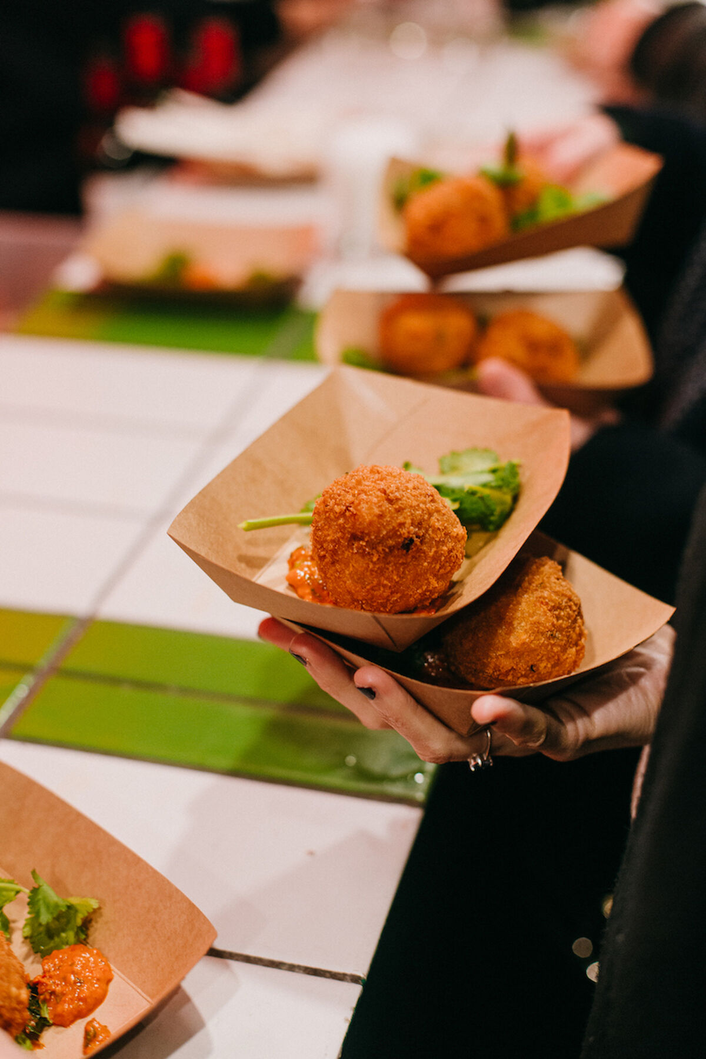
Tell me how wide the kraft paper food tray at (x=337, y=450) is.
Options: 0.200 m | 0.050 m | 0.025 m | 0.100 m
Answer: 0.100 m
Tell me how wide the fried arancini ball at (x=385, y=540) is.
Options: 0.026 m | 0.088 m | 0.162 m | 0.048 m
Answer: 0.048 m
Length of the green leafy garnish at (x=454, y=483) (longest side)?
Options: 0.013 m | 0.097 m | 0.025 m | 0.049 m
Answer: 0.097 m
